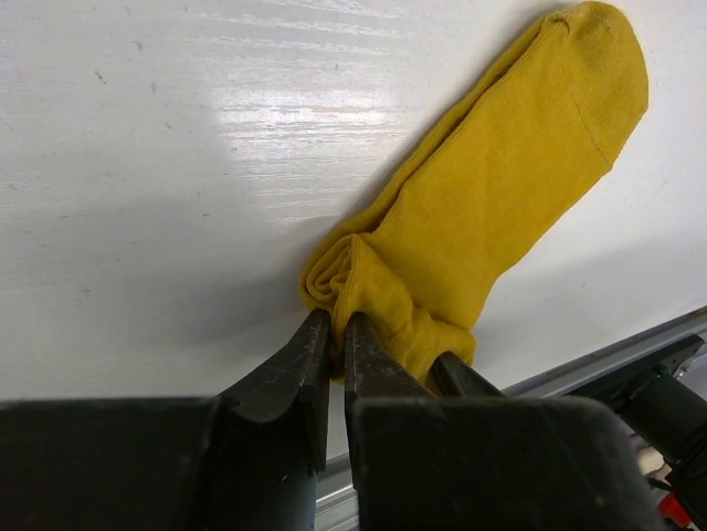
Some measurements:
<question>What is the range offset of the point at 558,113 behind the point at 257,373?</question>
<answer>6.1cm</answer>
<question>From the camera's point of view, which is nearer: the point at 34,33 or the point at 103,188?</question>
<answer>the point at 34,33</answer>
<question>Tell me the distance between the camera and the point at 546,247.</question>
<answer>21.4cm</answer>
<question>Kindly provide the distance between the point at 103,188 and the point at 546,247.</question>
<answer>19.1cm</answer>
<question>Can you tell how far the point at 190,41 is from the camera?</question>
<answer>9.4cm</answer>
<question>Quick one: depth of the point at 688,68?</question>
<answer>18.7cm</answer>
